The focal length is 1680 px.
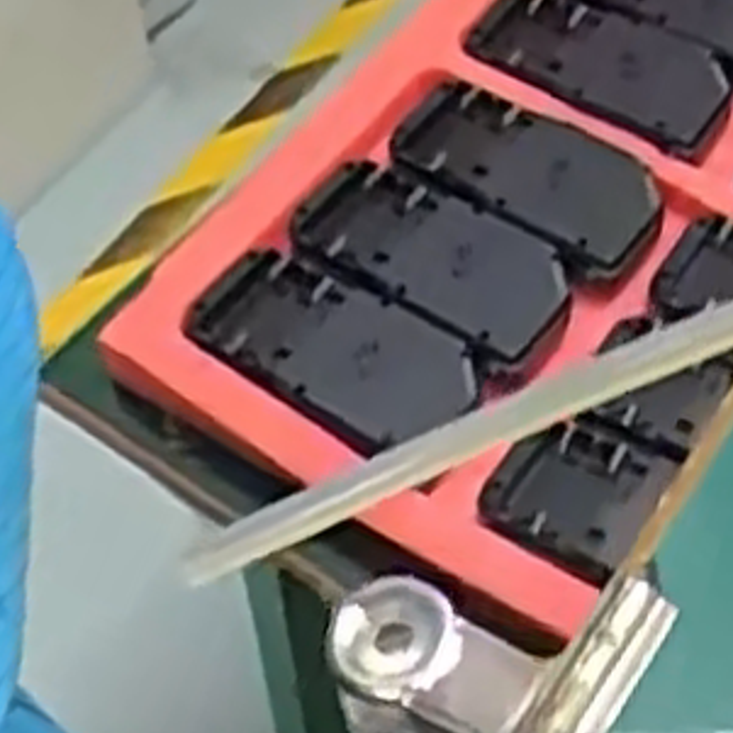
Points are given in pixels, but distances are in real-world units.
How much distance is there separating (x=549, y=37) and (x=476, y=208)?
10.1 centimetres

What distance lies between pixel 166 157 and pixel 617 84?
0.714 meters

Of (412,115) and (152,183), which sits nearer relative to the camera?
(412,115)

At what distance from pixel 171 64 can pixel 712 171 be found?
77.9cm

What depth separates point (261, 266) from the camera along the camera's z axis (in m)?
0.660

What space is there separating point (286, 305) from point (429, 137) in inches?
3.81

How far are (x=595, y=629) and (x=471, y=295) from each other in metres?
0.393

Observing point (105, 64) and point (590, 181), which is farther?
point (105, 64)

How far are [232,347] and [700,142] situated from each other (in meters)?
0.207

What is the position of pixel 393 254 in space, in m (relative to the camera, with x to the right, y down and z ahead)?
(0.011, -0.043, 0.648)

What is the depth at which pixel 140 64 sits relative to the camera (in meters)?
1.315

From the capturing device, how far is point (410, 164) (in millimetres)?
679

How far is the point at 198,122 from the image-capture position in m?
1.380

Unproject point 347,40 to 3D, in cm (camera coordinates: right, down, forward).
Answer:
(-1.5, -26.8, 138.6)

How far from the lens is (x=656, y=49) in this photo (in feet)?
2.330

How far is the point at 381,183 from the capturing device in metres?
0.682

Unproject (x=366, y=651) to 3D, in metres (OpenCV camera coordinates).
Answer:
(0.000, 0.042, 0.250)

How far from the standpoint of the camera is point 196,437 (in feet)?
2.110

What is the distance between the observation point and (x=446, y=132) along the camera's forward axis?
690 millimetres

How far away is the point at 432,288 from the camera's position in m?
0.638
